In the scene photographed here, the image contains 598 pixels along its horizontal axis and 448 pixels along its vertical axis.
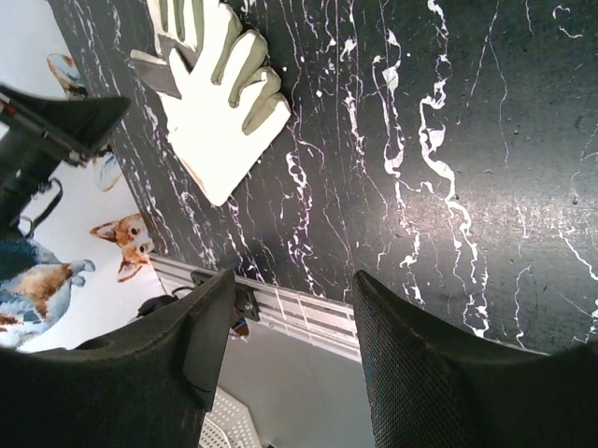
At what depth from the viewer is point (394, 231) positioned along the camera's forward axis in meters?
0.371

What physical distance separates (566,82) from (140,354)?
28.1 cm

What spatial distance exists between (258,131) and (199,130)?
0.131 m

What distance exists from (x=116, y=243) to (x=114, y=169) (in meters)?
0.173

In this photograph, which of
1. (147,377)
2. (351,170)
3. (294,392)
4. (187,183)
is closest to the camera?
(147,377)

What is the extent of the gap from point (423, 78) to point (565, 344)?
24.9 cm

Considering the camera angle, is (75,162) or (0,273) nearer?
(75,162)

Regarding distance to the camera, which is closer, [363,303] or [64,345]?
[363,303]

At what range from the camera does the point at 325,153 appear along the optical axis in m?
0.388

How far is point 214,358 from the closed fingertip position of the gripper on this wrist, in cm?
4.9

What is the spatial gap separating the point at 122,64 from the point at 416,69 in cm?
51.4

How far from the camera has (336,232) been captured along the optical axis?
428 mm

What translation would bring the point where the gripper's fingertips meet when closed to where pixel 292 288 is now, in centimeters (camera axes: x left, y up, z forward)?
(0.8, -7.1, 39.5)

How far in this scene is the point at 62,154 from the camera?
388 millimetres

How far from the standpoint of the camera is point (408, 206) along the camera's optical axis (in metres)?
0.348

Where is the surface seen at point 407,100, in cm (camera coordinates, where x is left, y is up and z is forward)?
(-9.0, 10.6, 30.3)

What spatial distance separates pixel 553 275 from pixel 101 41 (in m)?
0.721

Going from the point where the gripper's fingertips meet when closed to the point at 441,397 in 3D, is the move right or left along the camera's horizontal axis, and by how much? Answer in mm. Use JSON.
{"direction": "right", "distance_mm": 25}

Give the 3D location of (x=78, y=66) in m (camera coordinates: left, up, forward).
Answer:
(0.438, 0.321, 0.719)

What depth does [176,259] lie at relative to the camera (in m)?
0.807

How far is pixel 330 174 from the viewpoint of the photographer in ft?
1.299

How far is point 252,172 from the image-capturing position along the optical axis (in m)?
0.487

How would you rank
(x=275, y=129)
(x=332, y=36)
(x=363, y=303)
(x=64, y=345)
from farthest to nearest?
(x=64, y=345), (x=275, y=129), (x=332, y=36), (x=363, y=303)

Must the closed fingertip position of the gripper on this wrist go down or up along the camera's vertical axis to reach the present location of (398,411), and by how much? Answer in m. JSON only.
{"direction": "down", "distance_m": 0.021}

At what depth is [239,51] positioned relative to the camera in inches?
15.05

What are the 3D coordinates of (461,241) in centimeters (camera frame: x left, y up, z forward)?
(-14.4, -1.2, 32.6)

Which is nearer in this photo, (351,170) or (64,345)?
(351,170)
